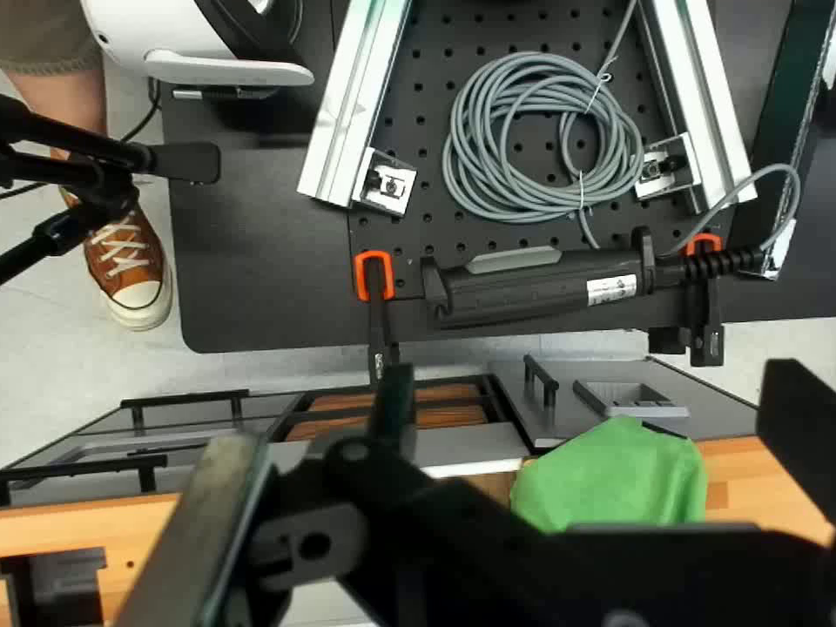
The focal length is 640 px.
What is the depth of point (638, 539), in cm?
9.4
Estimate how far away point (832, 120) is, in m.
0.623
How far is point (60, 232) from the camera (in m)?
0.488
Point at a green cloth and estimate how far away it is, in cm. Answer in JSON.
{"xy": [623, 475], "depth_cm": 67.9}
